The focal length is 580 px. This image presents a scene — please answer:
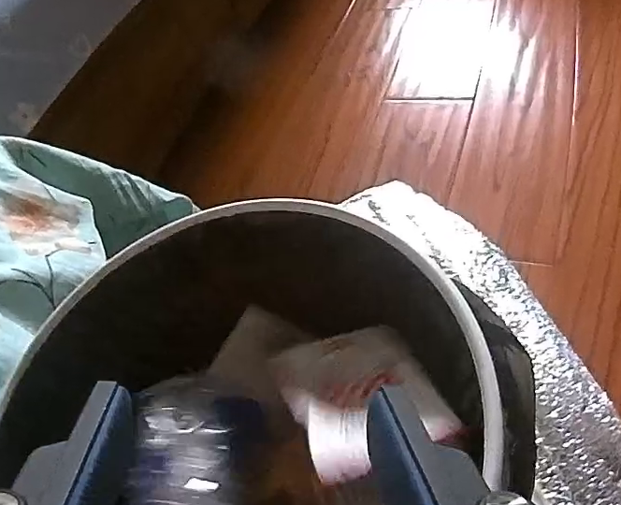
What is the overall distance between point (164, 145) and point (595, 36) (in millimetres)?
773

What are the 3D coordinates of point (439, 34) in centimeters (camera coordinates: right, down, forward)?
(24.1, -39.3, 97.9)

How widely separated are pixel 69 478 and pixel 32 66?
72.2cm

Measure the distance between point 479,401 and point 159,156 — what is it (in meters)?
0.897

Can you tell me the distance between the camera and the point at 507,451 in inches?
5.52

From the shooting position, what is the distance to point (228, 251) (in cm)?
22.6

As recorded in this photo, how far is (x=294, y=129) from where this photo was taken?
964mm

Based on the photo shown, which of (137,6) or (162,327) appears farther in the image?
(137,6)

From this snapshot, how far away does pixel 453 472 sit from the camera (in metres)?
0.092

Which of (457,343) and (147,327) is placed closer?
(457,343)

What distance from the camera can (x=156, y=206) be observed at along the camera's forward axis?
0.440 metres

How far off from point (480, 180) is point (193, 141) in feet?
1.762

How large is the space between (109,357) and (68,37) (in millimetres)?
631

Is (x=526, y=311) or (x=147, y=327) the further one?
(x=526, y=311)

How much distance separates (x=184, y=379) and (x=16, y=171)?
18.2 cm

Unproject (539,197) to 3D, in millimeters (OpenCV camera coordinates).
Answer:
(303, -71, 715)

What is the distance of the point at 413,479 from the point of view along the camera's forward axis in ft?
0.301

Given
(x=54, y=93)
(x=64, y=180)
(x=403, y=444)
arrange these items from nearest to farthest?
(x=403, y=444)
(x=64, y=180)
(x=54, y=93)

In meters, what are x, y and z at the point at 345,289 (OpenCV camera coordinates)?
(0.013, 0.014, 0.218)

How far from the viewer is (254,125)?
100.9 cm

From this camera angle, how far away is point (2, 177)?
0.313 meters

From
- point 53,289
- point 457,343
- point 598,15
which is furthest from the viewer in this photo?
point 598,15

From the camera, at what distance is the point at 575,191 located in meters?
0.699
